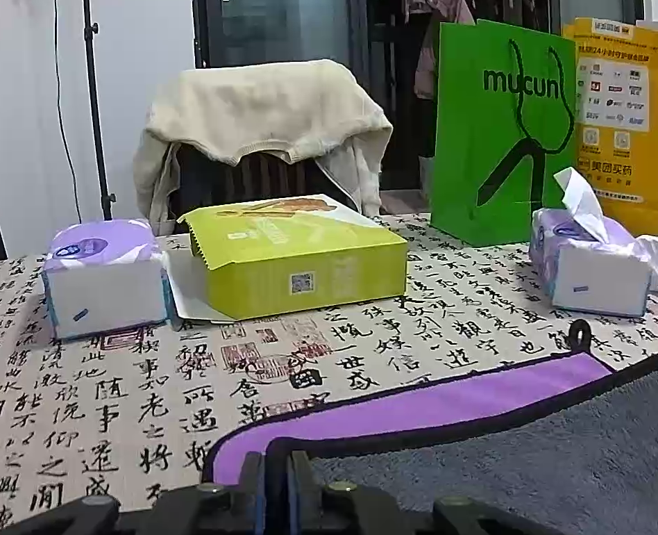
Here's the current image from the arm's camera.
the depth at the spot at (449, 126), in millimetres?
624 millimetres from the camera.
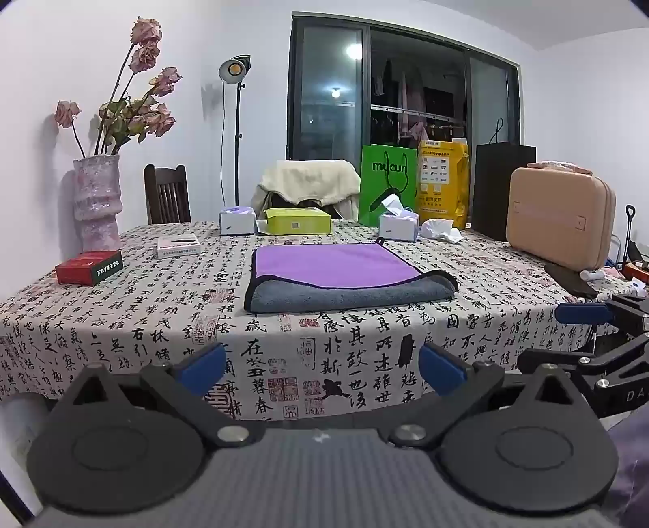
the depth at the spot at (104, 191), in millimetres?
558 millimetres from the camera.
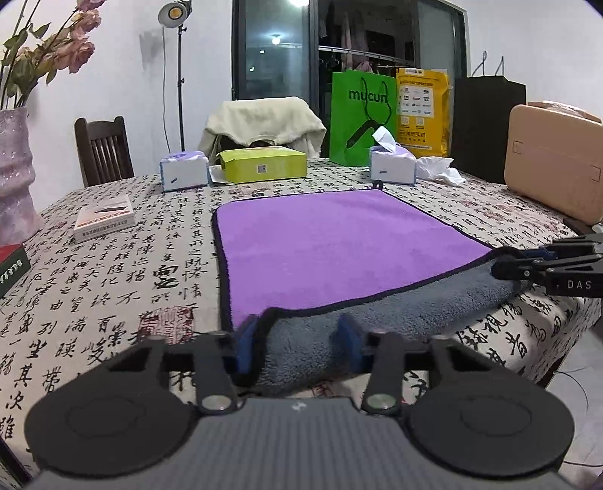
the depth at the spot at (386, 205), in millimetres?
400 millimetres from the camera.
